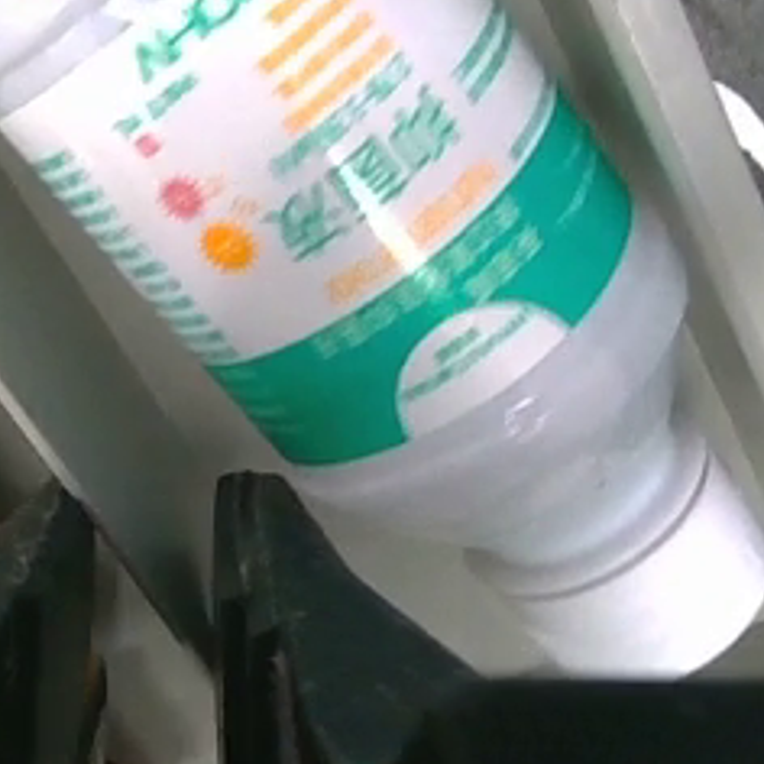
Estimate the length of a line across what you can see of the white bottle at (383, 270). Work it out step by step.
Physical size: about 4.4 cm
Edges: (221, 382), (586, 131)
Apparent size = sqrt((586 - 221)^2 + (382 - 131)^2) = 443 px
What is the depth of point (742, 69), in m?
0.144
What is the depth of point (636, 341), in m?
0.126
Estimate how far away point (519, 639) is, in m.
0.176
